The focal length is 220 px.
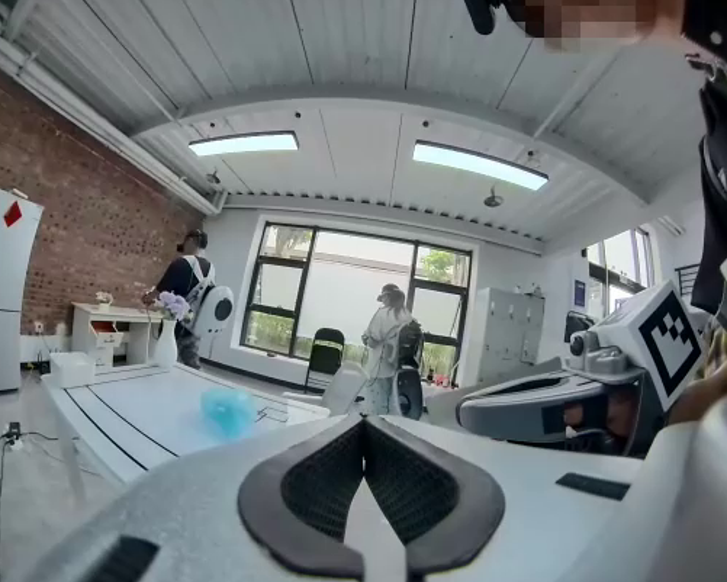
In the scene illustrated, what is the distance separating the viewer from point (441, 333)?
3.398 m

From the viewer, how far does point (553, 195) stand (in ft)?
6.692

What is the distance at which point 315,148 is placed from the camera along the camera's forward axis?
2.222 meters

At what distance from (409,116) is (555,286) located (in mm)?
2951

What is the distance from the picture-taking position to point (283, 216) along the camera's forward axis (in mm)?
3463

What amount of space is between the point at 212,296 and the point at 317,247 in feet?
7.709

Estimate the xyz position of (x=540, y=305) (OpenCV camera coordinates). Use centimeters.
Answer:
(253.2, 17.1, 265.2)

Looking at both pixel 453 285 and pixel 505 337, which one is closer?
pixel 505 337

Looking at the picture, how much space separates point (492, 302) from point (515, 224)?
4.394 feet

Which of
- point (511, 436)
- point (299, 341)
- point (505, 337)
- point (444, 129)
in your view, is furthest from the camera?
point (299, 341)

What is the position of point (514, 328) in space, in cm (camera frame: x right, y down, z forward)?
(203.6, 48.3, 259.9)

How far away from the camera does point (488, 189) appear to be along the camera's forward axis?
2359mm

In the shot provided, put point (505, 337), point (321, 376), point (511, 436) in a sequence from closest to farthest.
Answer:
point (511, 436)
point (505, 337)
point (321, 376)

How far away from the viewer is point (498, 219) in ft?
9.667

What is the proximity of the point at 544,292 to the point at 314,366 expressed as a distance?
3.635m

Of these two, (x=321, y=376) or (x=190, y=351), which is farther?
(x=321, y=376)

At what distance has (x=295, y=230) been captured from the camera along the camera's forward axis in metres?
3.669

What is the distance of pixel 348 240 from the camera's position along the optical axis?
3.616 m

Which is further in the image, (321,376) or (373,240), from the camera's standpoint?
(373,240)

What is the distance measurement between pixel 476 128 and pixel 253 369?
3950 mm

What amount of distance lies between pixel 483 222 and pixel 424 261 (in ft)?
3.710

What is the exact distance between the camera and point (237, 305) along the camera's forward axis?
3249 millimetres

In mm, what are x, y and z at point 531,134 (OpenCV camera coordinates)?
(1315, -1256, 1289)
